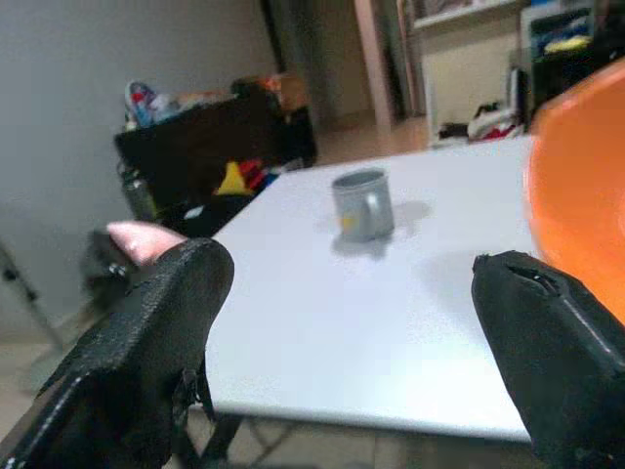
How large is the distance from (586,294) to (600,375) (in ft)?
0.05

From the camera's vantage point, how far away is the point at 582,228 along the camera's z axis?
0.24 m

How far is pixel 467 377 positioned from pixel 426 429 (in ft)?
0.19

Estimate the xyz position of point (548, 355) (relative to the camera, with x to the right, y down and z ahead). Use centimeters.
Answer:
(4.1, 2.1, 7.1)

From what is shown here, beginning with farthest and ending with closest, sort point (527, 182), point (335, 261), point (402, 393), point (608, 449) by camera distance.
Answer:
point (335, 261), point (402, 393), point (527, 182), point (608, 449)

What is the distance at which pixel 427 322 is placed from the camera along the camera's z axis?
1.227ft

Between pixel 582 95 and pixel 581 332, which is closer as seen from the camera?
pixel 581 332

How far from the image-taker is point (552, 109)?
0.25m

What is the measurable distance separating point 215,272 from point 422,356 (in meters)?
0.29

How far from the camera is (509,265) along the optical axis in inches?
3.37

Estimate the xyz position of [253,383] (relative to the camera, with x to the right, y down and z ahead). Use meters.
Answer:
(-0.058, 0.132, 0.361)

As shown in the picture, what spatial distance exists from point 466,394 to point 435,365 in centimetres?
3.6

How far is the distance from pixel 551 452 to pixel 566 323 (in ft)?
0.08

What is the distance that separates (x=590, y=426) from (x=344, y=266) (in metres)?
0.45

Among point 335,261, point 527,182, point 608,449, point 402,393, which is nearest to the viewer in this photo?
point 608,449

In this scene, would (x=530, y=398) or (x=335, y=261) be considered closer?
(x=530, y=398)

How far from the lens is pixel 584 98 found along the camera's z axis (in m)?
0.25

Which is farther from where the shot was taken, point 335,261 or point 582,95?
point 335,261

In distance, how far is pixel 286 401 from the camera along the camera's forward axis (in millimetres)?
332

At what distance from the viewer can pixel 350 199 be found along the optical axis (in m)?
0.53

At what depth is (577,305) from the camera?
6.8 cm

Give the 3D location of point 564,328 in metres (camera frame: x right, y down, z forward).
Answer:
(0.041, 0.015, 0.067)

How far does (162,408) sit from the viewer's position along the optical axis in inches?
2.60
